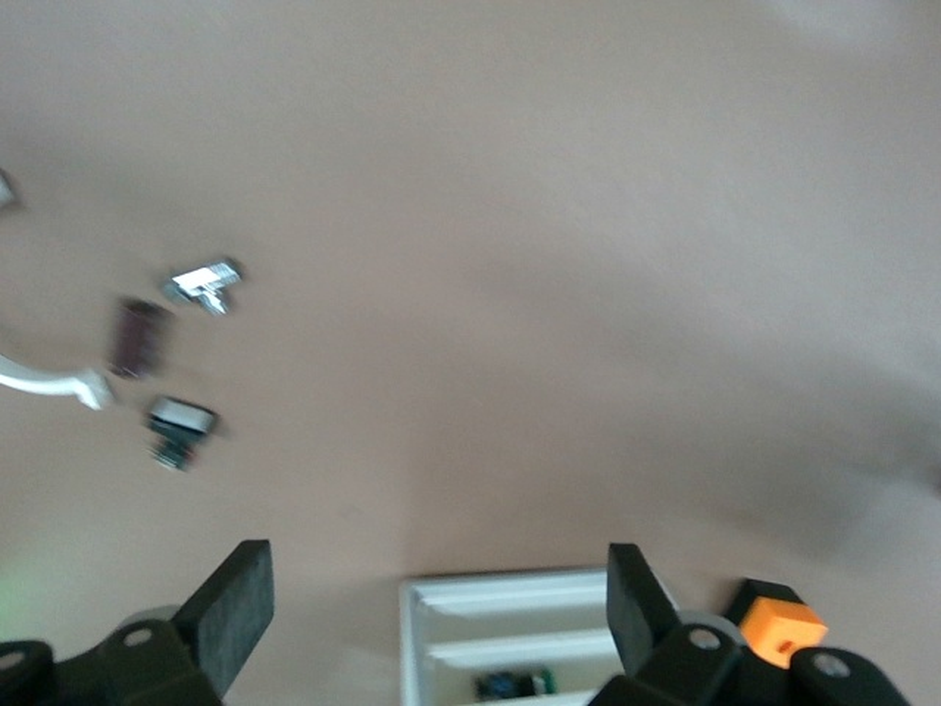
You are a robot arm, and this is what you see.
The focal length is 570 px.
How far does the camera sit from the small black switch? 0.494 m
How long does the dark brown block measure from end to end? 0.065 m
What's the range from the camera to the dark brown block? 0.465 m
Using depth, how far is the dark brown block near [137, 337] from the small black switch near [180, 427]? 0.085 m
